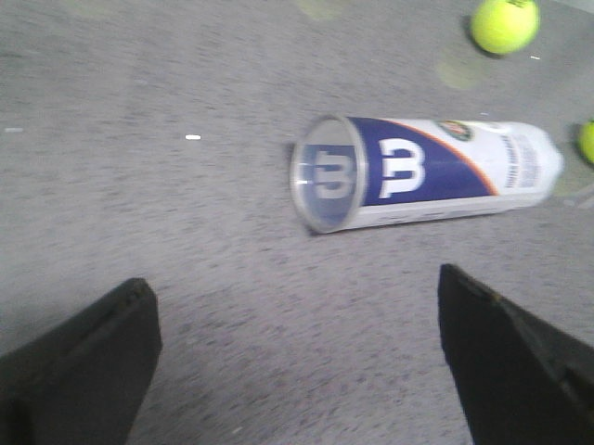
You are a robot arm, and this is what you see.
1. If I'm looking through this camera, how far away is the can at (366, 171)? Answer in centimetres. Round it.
26 cm.
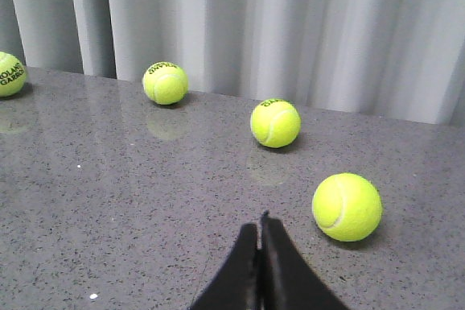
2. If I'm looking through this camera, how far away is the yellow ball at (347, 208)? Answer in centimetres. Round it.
37 cm.
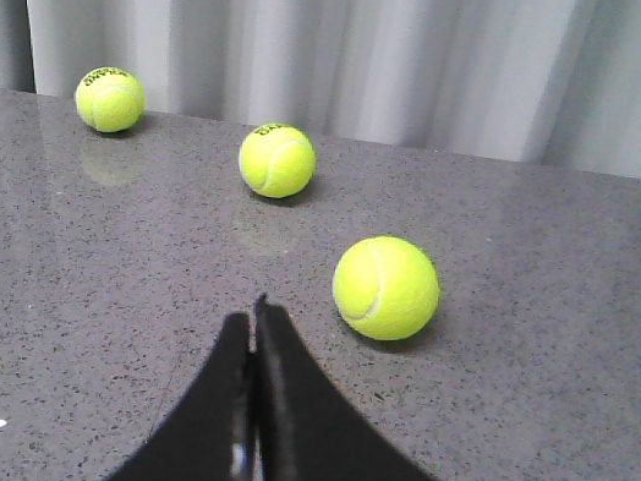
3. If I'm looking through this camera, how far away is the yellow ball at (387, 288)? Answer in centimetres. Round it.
37 cm.
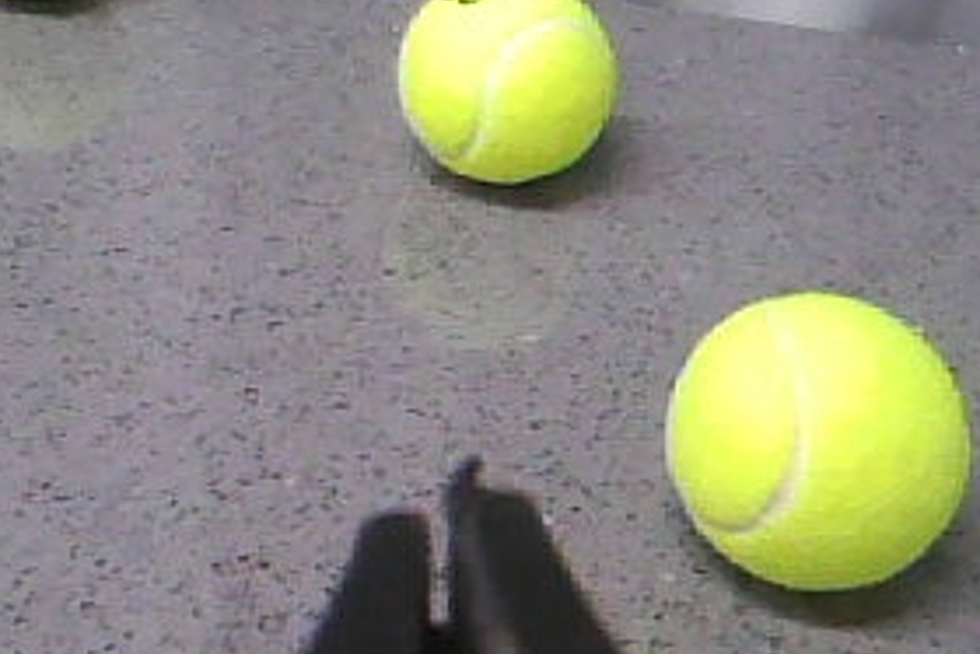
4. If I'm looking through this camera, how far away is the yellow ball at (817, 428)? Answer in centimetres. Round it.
37 cm.
